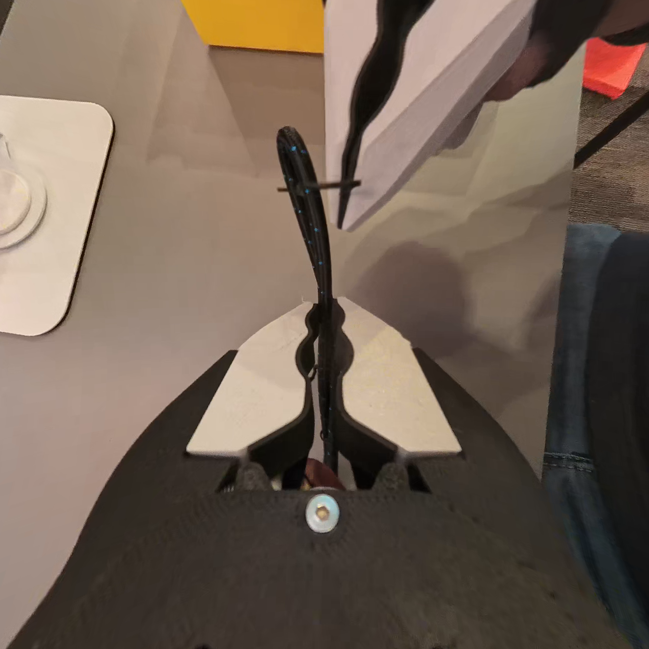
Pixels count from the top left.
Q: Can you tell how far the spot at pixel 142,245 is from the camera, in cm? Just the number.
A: 24.5
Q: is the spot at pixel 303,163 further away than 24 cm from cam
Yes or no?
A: No.
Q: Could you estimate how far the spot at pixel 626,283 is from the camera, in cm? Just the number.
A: 23.9
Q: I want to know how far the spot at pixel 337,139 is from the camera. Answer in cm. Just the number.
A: 8.5
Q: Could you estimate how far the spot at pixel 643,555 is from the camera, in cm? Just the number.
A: 19.1
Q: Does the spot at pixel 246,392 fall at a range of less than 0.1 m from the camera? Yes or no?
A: Yes.
